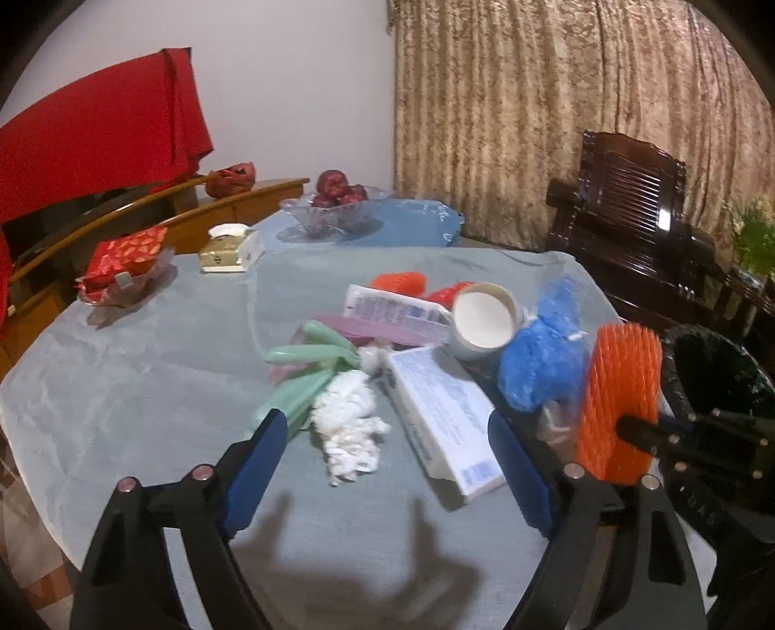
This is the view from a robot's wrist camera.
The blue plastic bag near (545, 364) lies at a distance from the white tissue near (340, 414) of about 14.3 cm.
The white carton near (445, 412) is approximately 6.5 cm in width.
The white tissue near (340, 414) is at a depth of 19.7 cm.
